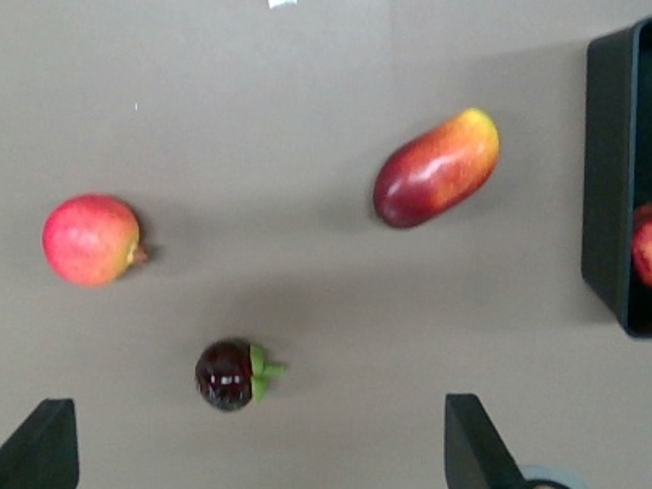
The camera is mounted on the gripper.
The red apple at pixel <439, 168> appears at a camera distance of 499 mm.
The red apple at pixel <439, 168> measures 62 mm across.
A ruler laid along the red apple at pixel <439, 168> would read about 115 mm.
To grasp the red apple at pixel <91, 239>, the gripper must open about 75 mm.
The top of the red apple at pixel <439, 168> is 56 mm above the tabletop.
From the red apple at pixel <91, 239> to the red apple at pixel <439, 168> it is 287 mm.
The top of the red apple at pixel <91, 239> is 69 mm above the tabletop.
